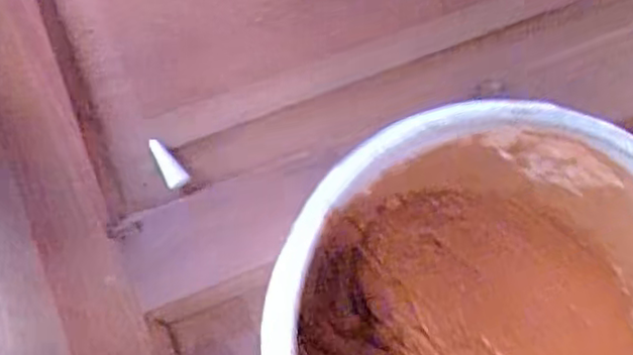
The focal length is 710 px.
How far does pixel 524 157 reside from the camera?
326 mm

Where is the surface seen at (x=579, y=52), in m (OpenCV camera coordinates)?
(0.190, -0.090, 0.509)

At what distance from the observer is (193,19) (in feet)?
1.680

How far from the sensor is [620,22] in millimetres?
520

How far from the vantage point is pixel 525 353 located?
0.353m

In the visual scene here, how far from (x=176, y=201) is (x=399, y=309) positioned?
177mm

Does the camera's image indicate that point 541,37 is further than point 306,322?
Yes

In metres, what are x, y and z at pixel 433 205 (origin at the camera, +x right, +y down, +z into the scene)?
(0.060, 0.014, 0.363)

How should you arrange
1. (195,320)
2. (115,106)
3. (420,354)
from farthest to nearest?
(115,106) > (195,320) > (420,354)

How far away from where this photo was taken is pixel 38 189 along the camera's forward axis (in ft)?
1.477

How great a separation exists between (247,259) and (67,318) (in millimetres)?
114

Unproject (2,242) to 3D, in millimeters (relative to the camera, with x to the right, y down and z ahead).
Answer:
(-195, 40, 438)

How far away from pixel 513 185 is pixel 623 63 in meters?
0.208

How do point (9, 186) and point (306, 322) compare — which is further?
point (9, 186)

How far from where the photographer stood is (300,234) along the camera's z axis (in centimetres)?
26.2

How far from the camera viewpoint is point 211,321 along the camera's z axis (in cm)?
43.2

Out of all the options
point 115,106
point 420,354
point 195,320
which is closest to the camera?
point 420,354

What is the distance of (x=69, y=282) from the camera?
0.432 metres

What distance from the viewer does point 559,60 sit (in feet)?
1.657

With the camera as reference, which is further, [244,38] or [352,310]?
[244,38]

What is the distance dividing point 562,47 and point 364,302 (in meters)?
0.275

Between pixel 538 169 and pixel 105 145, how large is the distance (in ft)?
0.915

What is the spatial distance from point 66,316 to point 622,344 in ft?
1.018
